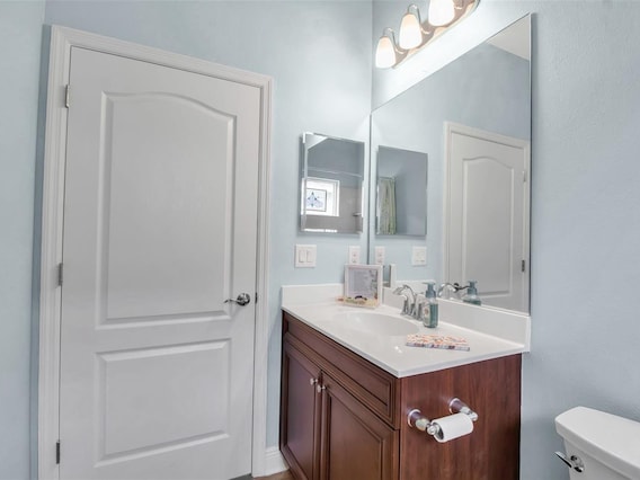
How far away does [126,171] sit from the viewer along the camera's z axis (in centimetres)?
150

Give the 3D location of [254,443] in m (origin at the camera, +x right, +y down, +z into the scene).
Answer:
(-0.33, 1.03, 1.71)

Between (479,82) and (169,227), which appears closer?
(479,82)

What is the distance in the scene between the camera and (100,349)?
147cm

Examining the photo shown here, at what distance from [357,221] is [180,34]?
4.20ft

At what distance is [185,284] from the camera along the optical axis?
5.20 ft

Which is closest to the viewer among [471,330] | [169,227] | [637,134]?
[637,134]

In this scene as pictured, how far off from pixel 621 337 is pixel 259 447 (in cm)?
162

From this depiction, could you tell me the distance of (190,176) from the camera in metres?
1.60

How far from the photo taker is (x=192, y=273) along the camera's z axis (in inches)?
62.9

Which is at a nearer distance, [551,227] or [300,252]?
[551,227]

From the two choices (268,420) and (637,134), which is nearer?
(637,134)

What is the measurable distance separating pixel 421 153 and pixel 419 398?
115 cm

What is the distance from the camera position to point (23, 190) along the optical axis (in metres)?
1.29

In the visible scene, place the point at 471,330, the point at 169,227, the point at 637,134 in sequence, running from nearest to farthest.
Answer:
the point at 637,134 < the point at 471,330 < the point at 169,227

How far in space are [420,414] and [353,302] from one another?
86 cm

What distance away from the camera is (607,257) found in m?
0.90

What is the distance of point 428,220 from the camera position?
161 centimetres

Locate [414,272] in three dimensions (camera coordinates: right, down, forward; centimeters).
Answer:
(49, 17, 170)

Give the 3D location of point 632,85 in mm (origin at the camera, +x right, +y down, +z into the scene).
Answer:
(833, -412, 852)

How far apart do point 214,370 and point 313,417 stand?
21.5 inches

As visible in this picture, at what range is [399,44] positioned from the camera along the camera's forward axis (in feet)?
5.63

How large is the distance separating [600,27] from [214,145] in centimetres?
150
